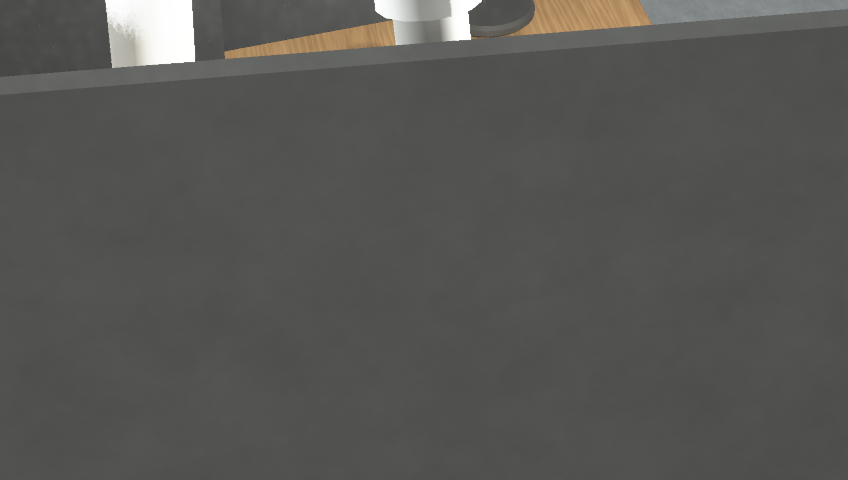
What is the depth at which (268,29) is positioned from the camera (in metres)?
1.844

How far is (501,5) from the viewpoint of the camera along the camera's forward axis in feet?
7.095

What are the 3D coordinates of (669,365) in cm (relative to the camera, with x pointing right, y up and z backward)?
(18.1, -9.3, -116.0)

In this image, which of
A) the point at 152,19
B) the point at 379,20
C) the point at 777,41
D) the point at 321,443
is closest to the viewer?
the point at 777,41

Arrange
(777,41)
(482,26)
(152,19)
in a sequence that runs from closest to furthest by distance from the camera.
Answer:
1. (777,41)
2. (152,19)
3. (482,26)

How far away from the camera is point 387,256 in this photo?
3.447 ft

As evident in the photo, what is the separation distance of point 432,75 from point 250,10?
89.2cm

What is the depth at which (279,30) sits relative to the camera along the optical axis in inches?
72.84

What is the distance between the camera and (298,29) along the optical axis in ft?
6.099

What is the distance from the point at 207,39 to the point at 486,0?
51.3 cm

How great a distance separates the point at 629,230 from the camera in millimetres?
1072

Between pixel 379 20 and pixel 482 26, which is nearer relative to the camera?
pixel 379 20

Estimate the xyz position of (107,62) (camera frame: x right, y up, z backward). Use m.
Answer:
(-0.360, 0.202, -1.791)

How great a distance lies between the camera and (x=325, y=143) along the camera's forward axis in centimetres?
98.6

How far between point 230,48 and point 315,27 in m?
0.105

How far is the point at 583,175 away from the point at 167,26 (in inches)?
18.35

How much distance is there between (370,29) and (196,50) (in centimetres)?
40.3

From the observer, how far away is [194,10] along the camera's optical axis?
1762mm

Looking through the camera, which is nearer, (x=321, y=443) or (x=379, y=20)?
(x=321, y=443)

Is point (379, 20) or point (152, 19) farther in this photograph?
point (379, 20)

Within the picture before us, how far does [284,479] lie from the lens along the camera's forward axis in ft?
3.824

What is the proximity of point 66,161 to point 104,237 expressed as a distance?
0.063 m

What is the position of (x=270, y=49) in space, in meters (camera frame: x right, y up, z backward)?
(-0.205, 0.254, -2.101)
